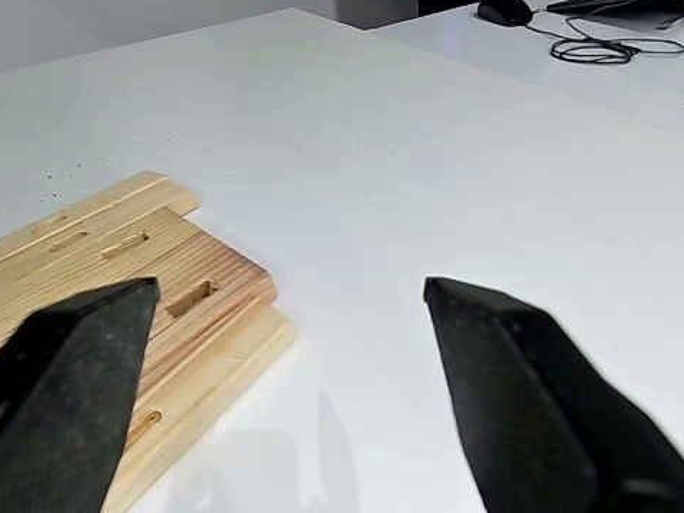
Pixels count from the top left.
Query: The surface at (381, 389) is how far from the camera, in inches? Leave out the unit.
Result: 10.0
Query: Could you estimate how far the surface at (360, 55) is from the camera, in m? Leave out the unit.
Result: 0.676
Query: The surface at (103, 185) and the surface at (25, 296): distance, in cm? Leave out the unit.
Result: 17.7
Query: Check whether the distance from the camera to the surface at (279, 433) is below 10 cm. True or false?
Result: False
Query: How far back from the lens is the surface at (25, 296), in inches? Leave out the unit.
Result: 10.8
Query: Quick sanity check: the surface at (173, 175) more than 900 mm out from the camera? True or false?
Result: False
